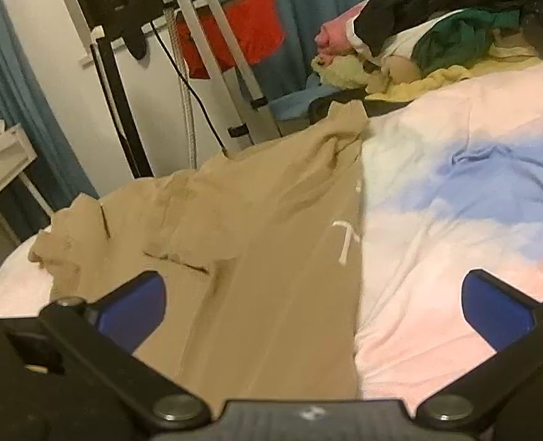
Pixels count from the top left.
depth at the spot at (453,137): 18.6 in
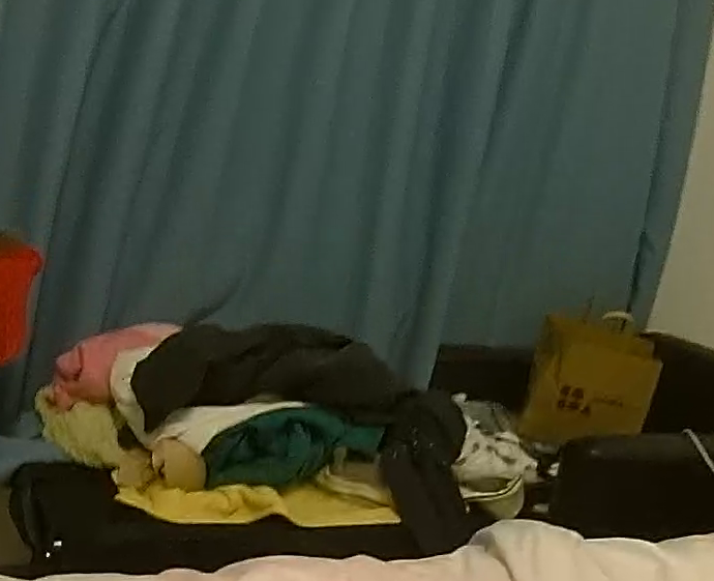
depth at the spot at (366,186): 68.1 in
